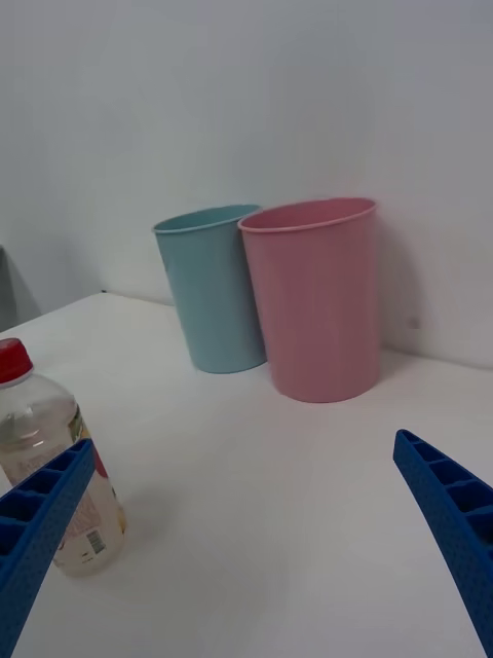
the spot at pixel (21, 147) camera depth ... 108.6 cm.
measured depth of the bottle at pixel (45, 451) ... 29.4 cm.
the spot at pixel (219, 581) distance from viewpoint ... 31.8 cm.
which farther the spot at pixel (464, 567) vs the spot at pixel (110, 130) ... The spot at pixel (110, 130).
